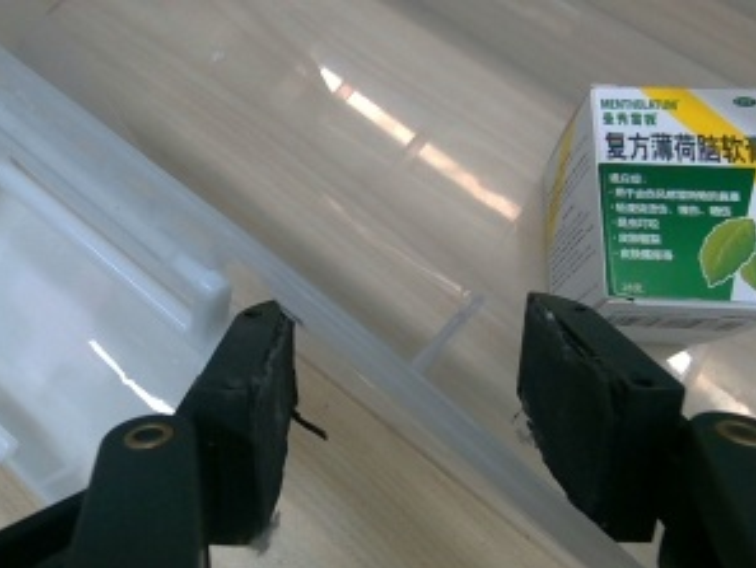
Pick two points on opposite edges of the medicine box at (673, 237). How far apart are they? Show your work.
Physical span: about 6.8 cm
Opposite edges: (673, 87), (673, 340)
Span in the image = 340 - 87 = 253 px
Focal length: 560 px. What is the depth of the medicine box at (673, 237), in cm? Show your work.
Distance = focal length * physical span / span in the image = 560 * 6.8 / 253 = 15.1 cm
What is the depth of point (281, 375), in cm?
8.5
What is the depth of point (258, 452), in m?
0.07
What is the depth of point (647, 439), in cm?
7.2
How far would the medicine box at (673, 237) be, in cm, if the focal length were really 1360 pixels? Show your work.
Distance = focal length * physical span / span in the image = 1360 * 6.8 / 253 = 36.6 cm
